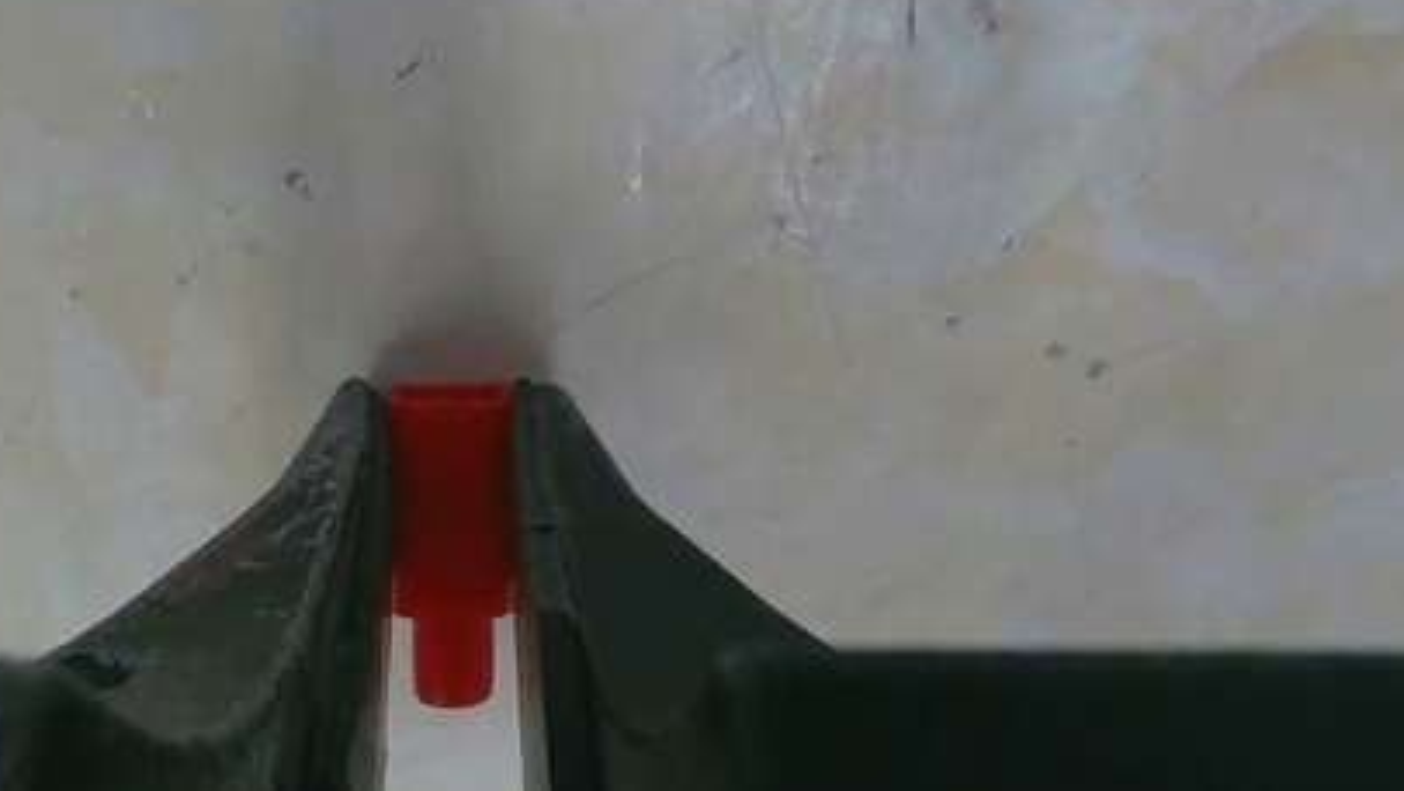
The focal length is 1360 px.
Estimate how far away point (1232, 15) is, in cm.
13.8
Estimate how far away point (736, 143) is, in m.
0.14
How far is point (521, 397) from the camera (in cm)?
14.2
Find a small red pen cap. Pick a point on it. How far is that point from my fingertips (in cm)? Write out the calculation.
Where the fingertips would meet: pixel (468, 425), depth ≈ 14.9 cm
Small red pen cap: pixel (448, 480), depth ≈ 13.1 cm
Ahead = object depth - fingertip depth = 13.1 - 14.9 = -1.8 cm
Right of the fingertips ≈ -0.1 cm
Down from the fingertips ≈ 0.3 cm
Straight-line distance = √(ahead² + right² + down²) = √((-1.8)² + (-0.1)² + 0.3²) = 1.8 cm
